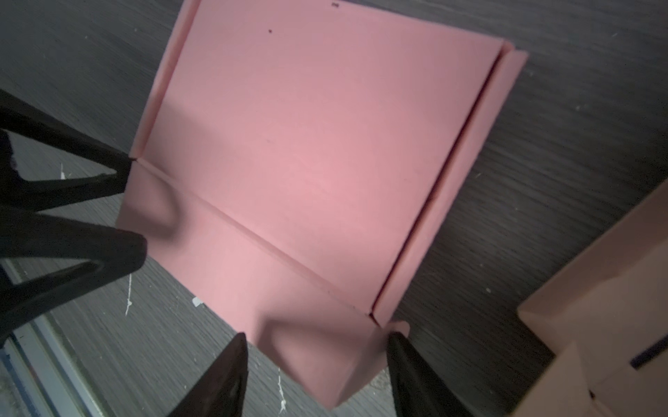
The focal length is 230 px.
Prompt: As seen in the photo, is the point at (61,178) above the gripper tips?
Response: yes

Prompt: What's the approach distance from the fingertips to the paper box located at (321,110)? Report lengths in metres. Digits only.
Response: 0.043

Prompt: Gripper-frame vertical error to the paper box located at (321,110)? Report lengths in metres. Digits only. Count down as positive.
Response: -0.079

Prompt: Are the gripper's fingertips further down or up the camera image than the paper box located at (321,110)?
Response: down

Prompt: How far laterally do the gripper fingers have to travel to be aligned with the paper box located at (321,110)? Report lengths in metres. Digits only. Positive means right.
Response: 0.002

